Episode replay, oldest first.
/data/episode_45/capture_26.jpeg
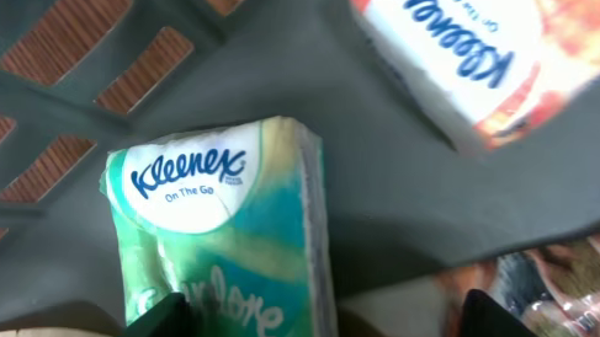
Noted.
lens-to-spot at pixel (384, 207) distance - 0.107m.
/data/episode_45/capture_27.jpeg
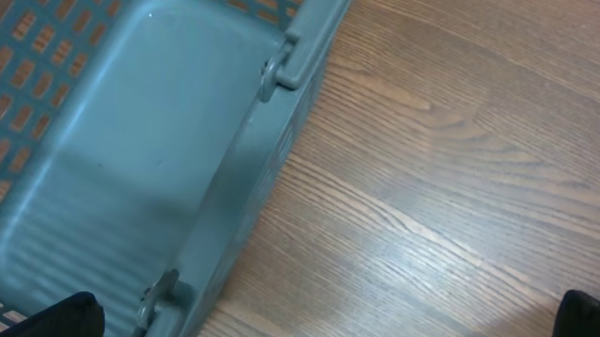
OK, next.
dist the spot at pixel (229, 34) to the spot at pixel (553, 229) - 0.406m.
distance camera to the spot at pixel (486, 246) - 0.402m.
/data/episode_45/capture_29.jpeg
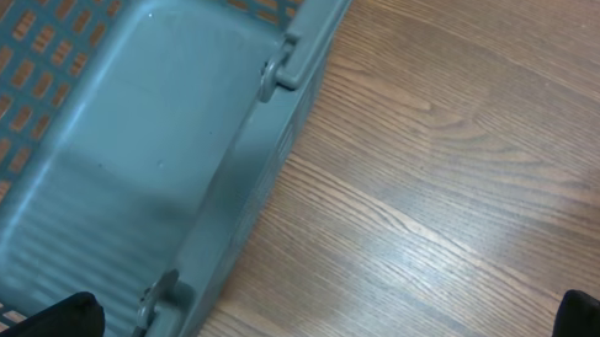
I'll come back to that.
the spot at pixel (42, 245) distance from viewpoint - 0.417m.
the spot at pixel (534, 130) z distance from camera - 0.422m.
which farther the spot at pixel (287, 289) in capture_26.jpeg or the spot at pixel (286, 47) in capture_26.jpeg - The spot at pixel (286, 47) in capture_26.jpeg.
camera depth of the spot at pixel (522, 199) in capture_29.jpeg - 0.409m.
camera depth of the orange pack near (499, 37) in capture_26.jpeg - 0.079m.
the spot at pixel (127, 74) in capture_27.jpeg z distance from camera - 0.452m.
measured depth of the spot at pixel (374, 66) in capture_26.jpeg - 0.109m.
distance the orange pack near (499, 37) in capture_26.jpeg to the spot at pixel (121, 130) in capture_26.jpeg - 0.094m.
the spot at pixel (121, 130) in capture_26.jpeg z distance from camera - 0.109m.
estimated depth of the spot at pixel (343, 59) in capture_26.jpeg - 0.110m.
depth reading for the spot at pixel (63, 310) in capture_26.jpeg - 0.124m.
